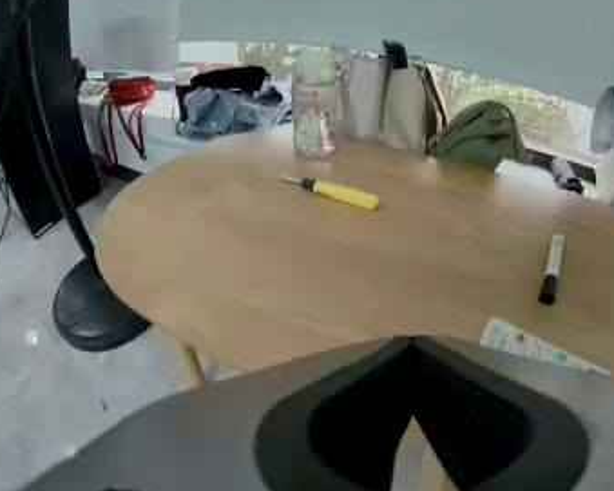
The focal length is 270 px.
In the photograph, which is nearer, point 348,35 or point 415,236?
point 415,236

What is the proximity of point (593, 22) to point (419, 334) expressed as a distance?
2.882 ft

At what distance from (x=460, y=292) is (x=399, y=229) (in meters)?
0.12

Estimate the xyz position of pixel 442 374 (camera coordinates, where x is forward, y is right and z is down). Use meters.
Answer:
(0.082, 0.043, 0.046)

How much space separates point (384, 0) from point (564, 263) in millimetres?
763

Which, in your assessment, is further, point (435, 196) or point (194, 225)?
point (435, 196)

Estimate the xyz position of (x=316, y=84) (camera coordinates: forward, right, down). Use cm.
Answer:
(40.7, 0.1, -25.9)

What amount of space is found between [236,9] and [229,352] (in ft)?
3.26

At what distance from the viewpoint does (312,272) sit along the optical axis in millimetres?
280

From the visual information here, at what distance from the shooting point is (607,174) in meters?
0.40

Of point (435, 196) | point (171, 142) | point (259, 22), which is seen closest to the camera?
point (435, 196)

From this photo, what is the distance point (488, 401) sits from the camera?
6.1 centimetres

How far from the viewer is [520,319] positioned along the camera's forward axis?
0.676 feet

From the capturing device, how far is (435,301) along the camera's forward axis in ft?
0.78

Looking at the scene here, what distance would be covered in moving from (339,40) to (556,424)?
2.905 ft

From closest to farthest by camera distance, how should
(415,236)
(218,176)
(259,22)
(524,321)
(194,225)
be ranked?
(524,321) → (415,236) → (194,225) → (218,176) → (259,22)

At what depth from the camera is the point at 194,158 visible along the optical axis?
491mm

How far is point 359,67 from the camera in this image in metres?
0.49

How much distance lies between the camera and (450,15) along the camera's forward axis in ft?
1.59

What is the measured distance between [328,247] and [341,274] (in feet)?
0.14

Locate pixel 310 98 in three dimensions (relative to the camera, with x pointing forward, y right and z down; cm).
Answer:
(42.5, -0.6, -24.1)

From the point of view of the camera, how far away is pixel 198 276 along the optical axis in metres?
0.28

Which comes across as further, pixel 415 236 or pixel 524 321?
pixel 415 236
